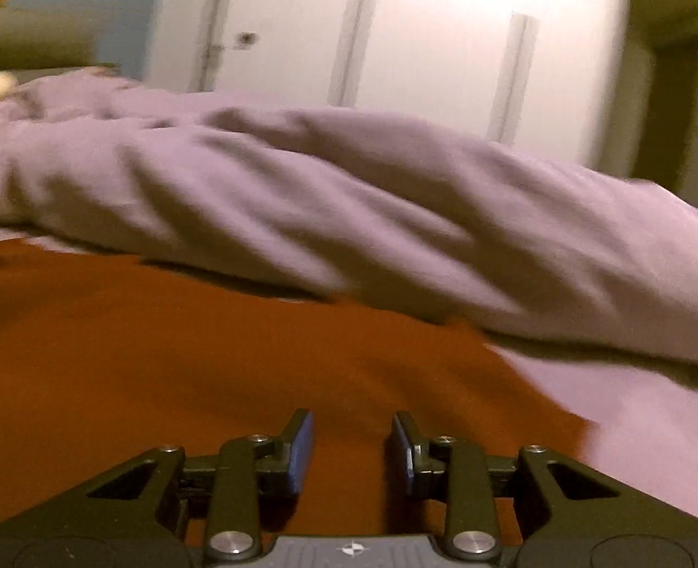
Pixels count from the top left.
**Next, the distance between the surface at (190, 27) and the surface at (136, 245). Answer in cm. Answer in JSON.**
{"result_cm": 222}

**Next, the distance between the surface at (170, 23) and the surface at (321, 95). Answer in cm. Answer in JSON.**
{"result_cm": 107}

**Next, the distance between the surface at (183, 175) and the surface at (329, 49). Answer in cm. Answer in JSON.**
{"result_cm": 186}

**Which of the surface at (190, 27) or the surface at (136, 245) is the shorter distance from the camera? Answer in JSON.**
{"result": "surface at (136, 245)"}

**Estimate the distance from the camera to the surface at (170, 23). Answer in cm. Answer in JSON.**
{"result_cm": 188}

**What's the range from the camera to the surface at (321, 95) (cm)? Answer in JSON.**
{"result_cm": 193}

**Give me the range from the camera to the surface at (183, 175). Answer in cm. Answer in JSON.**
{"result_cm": 33}

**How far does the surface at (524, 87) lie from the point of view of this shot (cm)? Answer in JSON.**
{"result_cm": 172}

